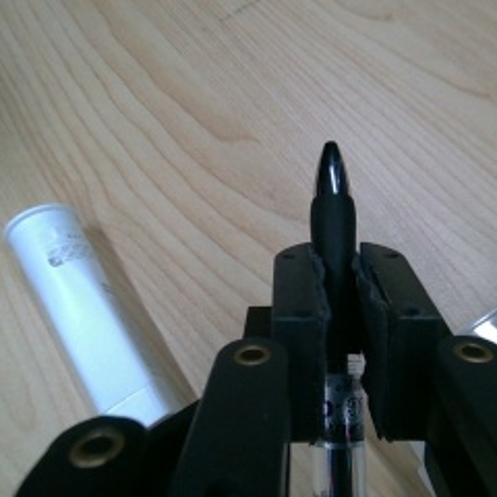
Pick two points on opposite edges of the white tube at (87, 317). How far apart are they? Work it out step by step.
Physical size ≈ 2.0 cm
Endpoints: (59, 334), (116, 302)
Apparent size = √((116 - 59)² + (334 - 302)²) = 65 px
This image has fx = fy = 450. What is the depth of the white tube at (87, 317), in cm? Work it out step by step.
Distance = focal length × physical size / apparent size = 450 × 2.0 / 65 = 13.8 cm
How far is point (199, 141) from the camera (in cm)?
19.9
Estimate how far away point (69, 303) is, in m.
0.149
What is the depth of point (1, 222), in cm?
18.6
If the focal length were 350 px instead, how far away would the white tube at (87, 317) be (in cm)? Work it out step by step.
Distance = focal length × physical size / apparent size = 350 × 2.0 / 65 = 10.8 cm
